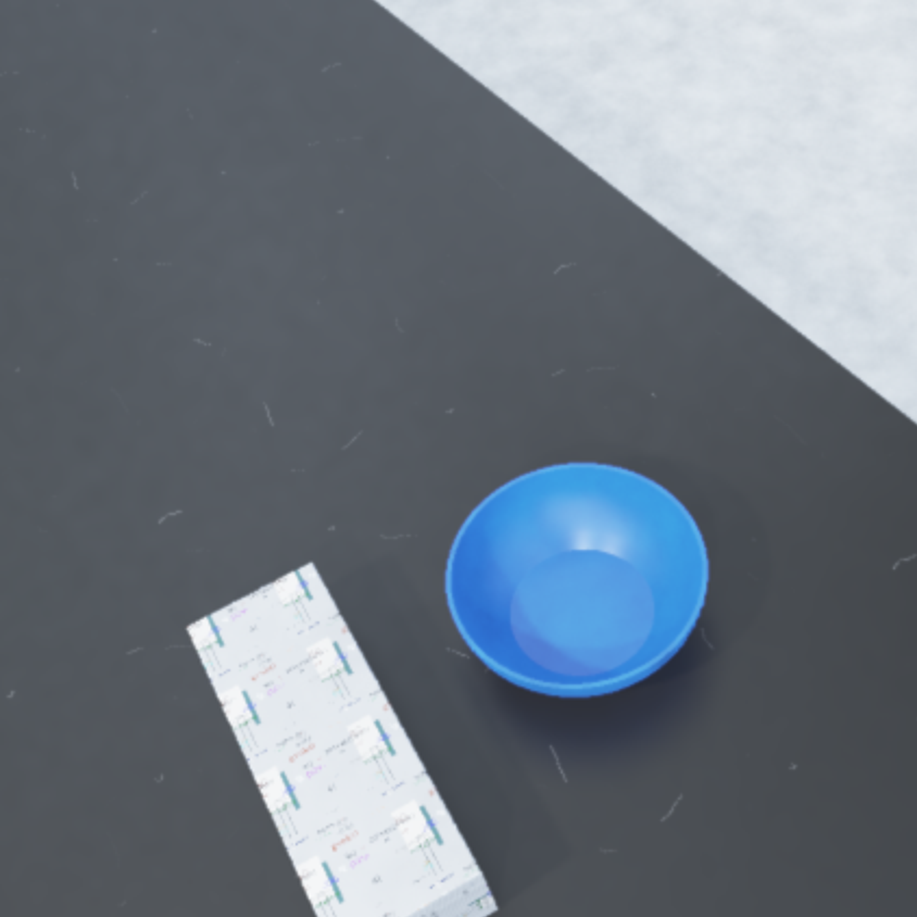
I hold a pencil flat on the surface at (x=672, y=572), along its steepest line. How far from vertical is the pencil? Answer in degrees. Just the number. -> 41
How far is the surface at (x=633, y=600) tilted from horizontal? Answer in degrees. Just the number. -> 0
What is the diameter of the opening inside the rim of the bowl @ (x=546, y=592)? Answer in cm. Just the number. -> 14.8
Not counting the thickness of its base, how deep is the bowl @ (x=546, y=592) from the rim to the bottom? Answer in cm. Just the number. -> 4.9
